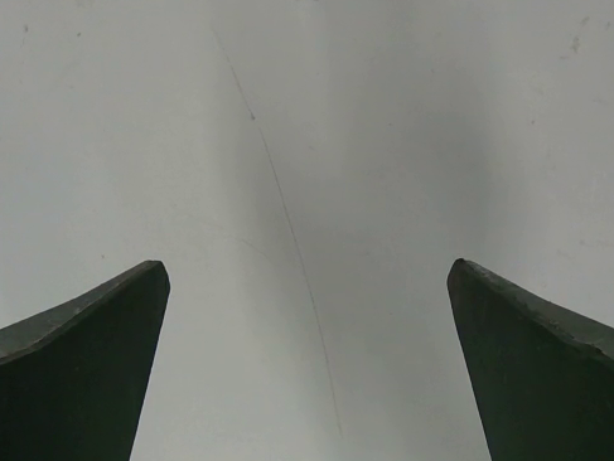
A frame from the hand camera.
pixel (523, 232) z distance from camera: 24.5 centimeters.
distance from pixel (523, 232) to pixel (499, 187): 2.5 centimeters.
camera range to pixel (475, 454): 26.4 centimeters.
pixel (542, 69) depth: 23.6 centimeters.
